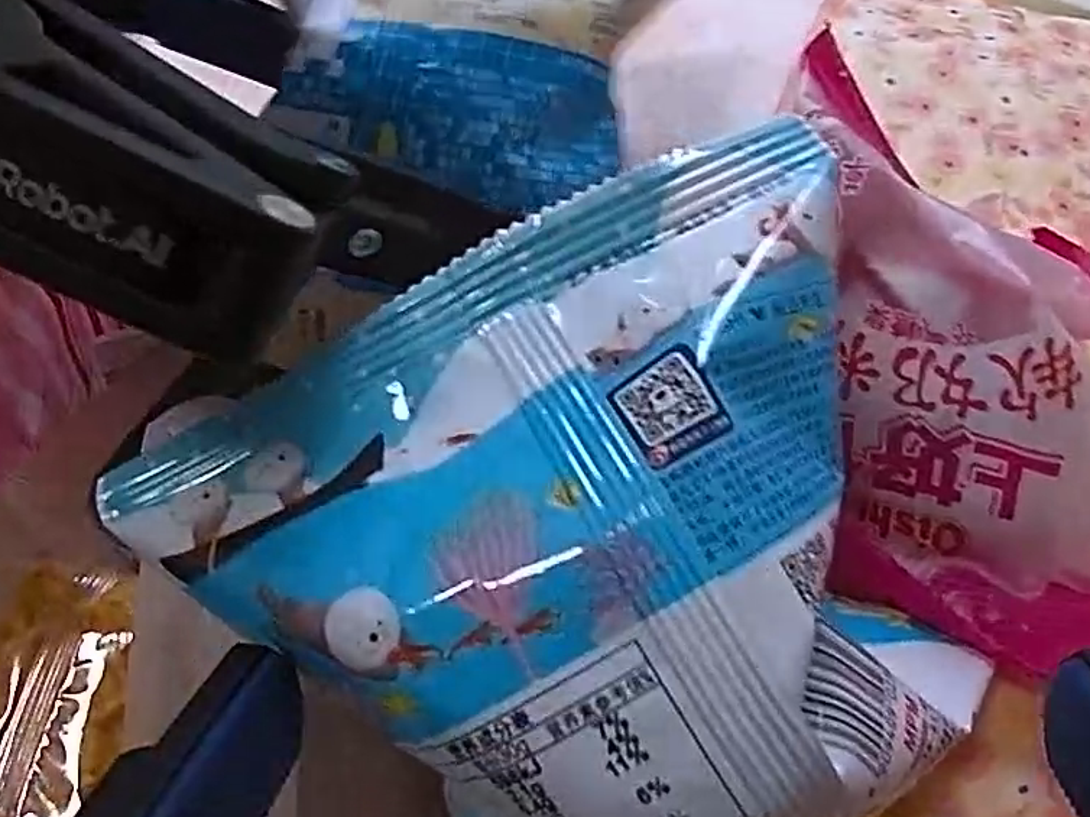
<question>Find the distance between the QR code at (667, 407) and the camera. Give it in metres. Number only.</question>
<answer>0.111</answer>
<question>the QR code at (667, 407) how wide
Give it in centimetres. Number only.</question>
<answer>1.2</answer>
